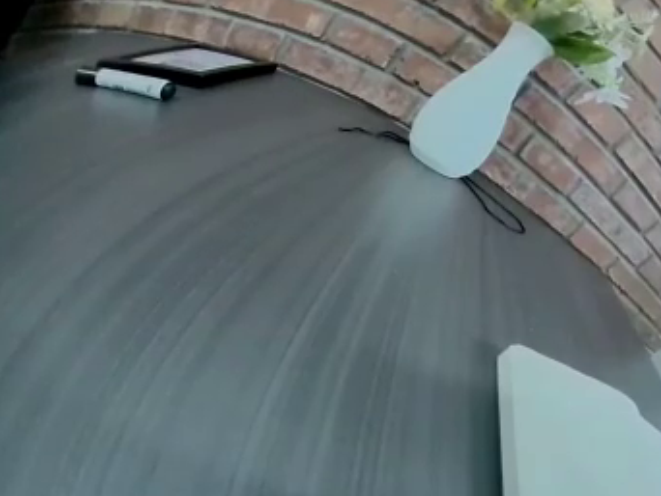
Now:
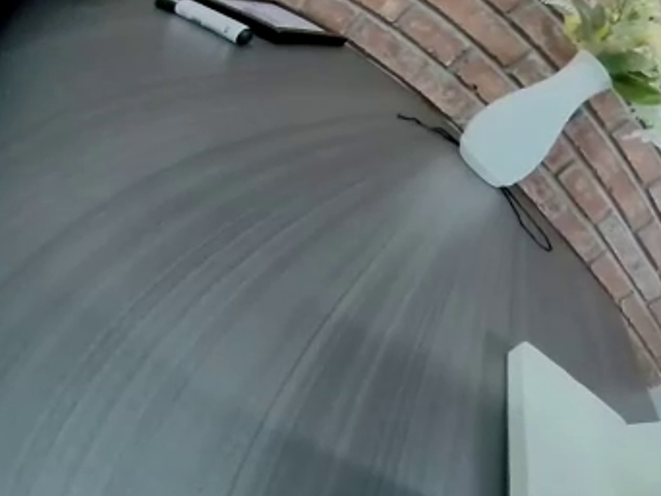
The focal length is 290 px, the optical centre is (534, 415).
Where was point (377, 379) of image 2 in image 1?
[344, 402]
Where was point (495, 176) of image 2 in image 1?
[450, 168]
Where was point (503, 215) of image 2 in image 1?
[466, 205]
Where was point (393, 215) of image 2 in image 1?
[344, 230]
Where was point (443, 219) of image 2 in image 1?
[400, 222]
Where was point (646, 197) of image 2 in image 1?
[615, 159]
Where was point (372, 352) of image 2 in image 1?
[335, 375]
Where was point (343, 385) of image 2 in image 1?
[309, 415]
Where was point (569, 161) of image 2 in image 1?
[527, 136]
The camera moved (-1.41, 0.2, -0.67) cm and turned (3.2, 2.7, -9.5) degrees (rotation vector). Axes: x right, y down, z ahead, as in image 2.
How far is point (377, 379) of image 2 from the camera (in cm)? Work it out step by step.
Match in image 1: (344, 402)
Lens distortion: too large to triangulate
Estimated depth ≈ 9.6 cm
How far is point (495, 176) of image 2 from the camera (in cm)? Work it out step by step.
Match in image 1: (450, 168)
Lens distortion: too large to triangulate
Estimated depth ≈ 31.3 cm
